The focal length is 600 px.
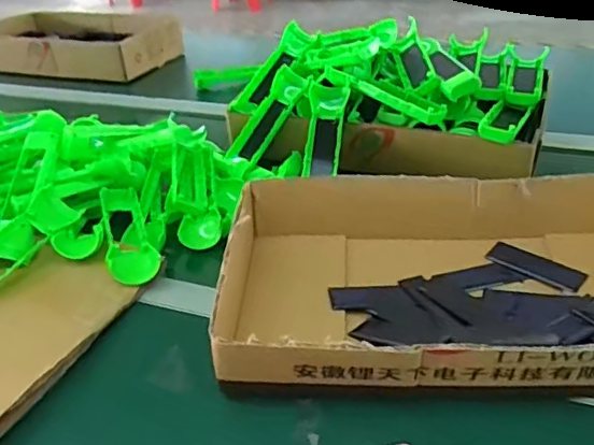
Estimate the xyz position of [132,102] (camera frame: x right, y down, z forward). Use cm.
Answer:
(-32.6, -23.8, 120.0)

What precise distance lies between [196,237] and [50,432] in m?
0.266

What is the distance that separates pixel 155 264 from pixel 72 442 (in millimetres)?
194

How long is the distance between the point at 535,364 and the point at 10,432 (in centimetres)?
41.4

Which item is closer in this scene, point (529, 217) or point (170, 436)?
point (170, 436)

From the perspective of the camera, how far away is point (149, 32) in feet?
4.022

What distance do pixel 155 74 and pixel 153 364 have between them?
35.06 inches

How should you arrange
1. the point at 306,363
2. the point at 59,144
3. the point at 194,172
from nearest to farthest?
the point at 306,363 → the point at 59,144 → the point at 194,172

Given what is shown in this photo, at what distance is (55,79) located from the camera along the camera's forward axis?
4.130 ft

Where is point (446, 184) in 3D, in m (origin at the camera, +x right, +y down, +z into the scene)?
(0.153, -0.039, 0.621)

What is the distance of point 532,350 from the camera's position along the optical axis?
1.405ft

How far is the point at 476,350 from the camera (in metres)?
0.435

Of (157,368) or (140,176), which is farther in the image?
(140,176)

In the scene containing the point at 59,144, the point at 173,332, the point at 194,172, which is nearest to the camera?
the point at 173,332

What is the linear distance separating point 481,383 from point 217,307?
210 mm

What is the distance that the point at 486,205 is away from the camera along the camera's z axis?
0.622m

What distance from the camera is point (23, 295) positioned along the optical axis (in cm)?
61.4

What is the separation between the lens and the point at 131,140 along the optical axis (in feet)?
2.440

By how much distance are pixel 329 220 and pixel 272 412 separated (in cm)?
22.5

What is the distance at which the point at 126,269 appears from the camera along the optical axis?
1.985ft

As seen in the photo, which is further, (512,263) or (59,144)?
(59,144)

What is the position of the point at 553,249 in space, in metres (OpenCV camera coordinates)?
(0.259, 0.028, 0.609)

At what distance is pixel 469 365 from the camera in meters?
0.443
